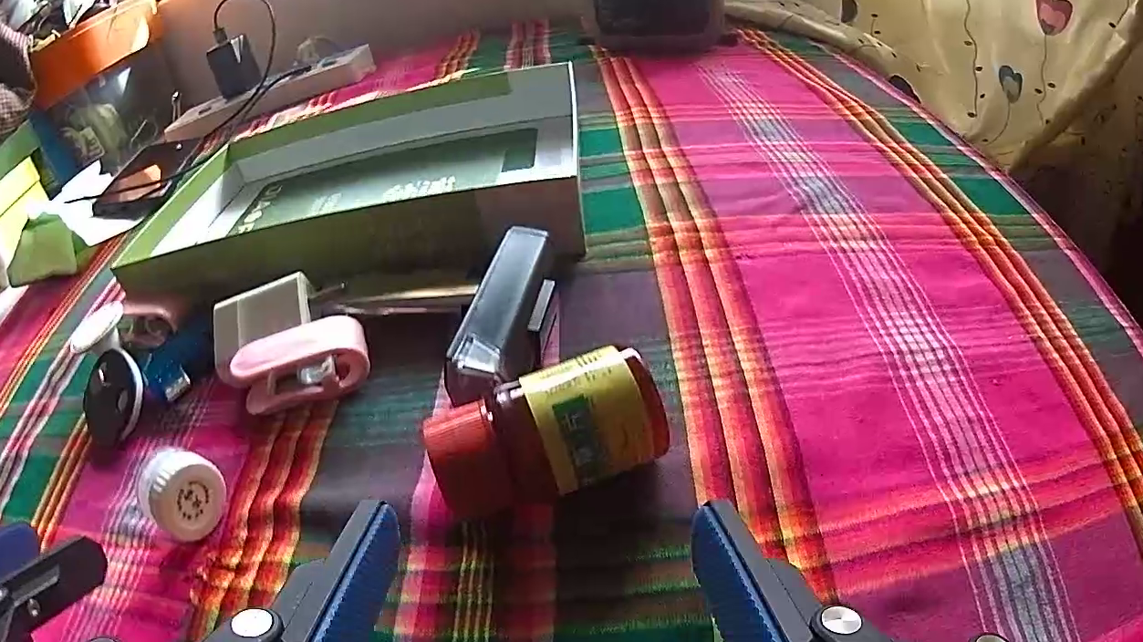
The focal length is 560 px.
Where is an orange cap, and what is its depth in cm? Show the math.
Position in the image: (460, 440)
Edges: (449, 409), (486, 515)
Size in pixels = sqrt((486 - 449)^2 + (515 - 409)^2) = 112 px
Real size ≈ 2.7 cm
Depth = focal length * real size / size in pixels = 560 * 2.7 / 112 = 13.5 cm
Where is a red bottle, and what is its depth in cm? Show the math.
Position in the image: (561, 429)
Edges: (435, 476), (658, 394)
Size in pixels = sqrt((658 - 435)^2 + (476 - 394)^2) = 238 px
Real size ≈ 5.6 cm
Depth = focal length * real size / size in pixels = 560 * 5.6 / 238 = 13.2 cm
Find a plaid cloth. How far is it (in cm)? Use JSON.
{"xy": [920, 399], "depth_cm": 14.5}
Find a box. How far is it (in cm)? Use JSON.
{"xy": [424, 177], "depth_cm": 29.1}
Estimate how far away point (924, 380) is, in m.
0.150
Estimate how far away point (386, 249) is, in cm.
21.9
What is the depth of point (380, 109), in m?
0.315
